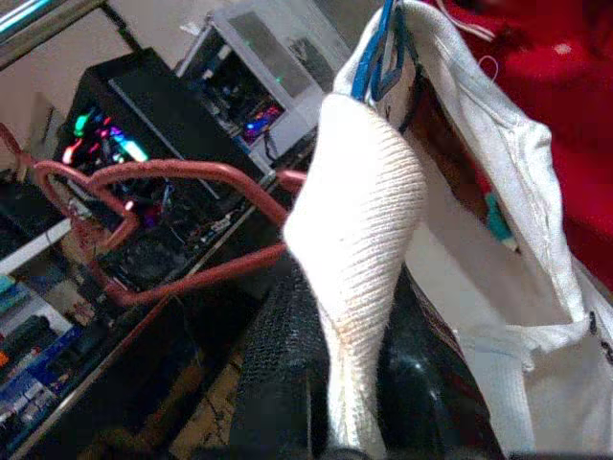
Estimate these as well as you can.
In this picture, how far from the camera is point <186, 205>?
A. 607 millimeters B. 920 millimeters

B. 920 millimeters

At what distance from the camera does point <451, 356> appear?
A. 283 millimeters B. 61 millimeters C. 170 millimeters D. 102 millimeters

B. 61 millimeters

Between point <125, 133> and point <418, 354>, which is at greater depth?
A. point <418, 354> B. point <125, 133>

B. point <125, 133>

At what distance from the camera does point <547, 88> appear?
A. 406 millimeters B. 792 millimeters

A. 406 millimeters

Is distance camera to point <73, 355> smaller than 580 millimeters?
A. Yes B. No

B. No

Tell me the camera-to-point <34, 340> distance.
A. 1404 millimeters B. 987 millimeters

B. 987 millimeters

